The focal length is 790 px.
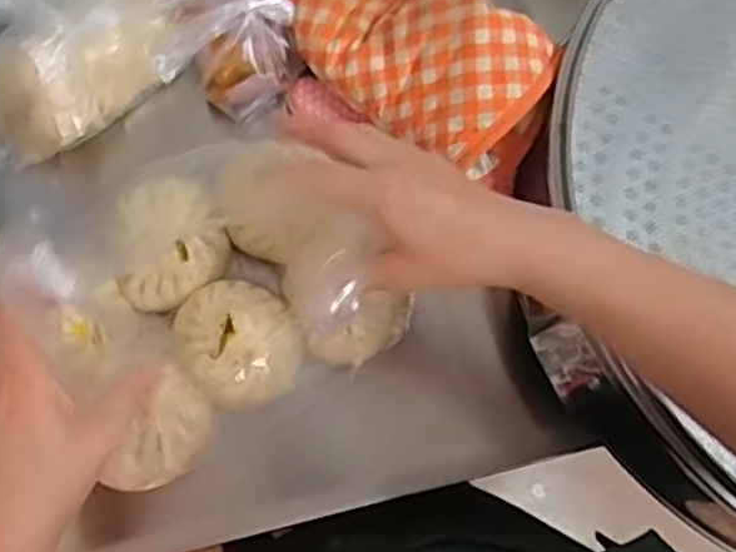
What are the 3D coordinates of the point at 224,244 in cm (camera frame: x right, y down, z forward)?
(-10.4, -2.3, 55.6)

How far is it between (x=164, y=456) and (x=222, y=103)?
26.2cm

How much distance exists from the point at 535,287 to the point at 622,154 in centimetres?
26.4

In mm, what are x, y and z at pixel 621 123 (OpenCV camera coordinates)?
(195, -122, 643)

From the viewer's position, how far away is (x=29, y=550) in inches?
14.42

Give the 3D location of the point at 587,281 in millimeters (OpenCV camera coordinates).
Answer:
(106, 1, 410)

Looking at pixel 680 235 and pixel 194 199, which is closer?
pixel 194 199

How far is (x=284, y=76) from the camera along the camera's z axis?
580 millimetres

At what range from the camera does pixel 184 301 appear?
53.6cm

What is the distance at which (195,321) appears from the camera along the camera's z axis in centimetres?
51.2

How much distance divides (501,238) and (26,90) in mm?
329

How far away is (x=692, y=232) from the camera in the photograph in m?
0.628

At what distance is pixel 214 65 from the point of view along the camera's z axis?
1.869 ft

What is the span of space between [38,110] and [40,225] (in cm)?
12.9

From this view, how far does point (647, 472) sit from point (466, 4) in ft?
1.097

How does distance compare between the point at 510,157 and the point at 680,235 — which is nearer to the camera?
the point at 510,157

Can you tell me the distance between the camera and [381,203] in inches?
16.62

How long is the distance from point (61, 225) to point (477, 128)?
0.338 metres

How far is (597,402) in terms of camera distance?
20.73 inches

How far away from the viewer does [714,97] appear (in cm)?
65.3
